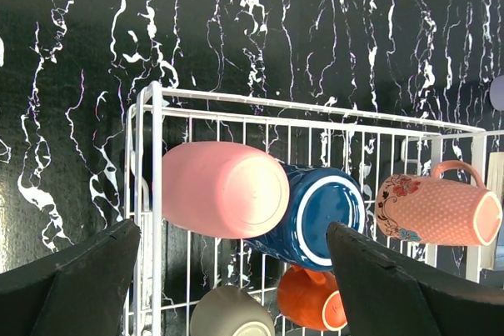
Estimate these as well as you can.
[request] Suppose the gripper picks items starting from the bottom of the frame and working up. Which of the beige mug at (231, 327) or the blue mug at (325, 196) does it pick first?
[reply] The beige mug
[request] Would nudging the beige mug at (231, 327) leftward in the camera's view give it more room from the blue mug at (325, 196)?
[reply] Yes
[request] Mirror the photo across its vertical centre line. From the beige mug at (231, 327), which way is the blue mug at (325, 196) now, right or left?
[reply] Left
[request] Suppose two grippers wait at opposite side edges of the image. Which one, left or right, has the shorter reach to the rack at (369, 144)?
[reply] Right
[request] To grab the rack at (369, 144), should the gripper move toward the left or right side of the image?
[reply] Right
